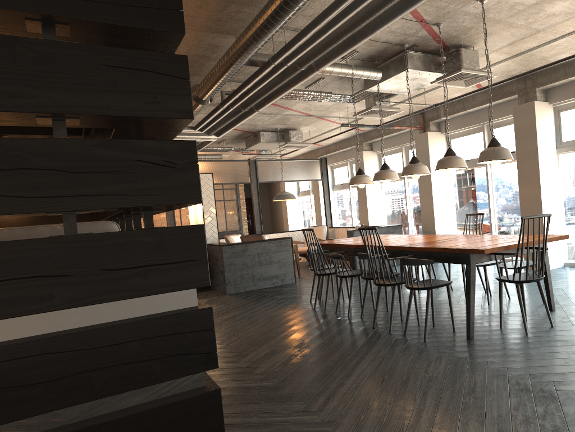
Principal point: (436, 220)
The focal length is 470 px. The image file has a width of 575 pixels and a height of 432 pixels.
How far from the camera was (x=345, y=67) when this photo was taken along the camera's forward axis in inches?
221

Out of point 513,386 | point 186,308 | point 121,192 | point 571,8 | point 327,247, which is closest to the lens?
point 121,192

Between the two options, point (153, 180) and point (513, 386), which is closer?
point (153, 180)

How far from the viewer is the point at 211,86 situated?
18.2ft

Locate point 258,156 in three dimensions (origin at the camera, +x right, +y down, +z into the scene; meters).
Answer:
(-4.45, -1.61, 11.68)

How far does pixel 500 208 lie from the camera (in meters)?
8.83

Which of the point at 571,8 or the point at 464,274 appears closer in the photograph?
the point at 571,8

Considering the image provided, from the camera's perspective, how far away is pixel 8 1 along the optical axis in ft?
5.79

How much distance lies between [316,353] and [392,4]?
2.89 meters

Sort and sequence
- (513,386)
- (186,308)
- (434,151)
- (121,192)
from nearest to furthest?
(121,192) < (186,308) < (513,386) < (434,151)

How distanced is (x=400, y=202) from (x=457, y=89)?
4141 mm

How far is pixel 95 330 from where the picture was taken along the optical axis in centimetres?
191

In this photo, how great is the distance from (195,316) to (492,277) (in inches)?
216

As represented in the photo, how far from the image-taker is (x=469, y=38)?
5.49 metres

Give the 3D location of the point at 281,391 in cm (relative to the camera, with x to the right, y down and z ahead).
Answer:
(-106, 118, 323)

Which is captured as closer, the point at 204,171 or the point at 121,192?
the point at 121,192

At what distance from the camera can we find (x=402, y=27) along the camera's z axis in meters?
4.97

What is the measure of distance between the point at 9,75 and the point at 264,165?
1090cm

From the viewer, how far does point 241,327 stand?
528cm

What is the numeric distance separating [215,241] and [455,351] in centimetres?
651

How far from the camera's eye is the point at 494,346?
12.6 feet

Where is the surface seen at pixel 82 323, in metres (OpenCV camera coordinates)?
(-1.45, 0.42, 1.92)

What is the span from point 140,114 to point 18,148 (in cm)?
43
